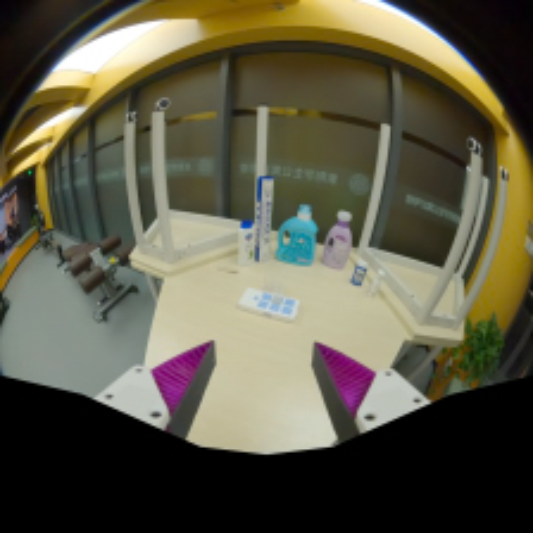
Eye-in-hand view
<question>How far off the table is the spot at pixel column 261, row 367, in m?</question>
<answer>approx. 0.000 m</answer>
